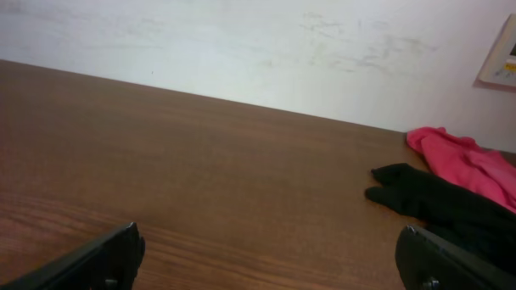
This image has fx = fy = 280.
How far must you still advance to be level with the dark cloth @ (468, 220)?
18.8 cm

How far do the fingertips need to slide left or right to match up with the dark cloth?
Right: 24.0 cm

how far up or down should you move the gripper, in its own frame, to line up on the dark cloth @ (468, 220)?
Down: 15.8 cm

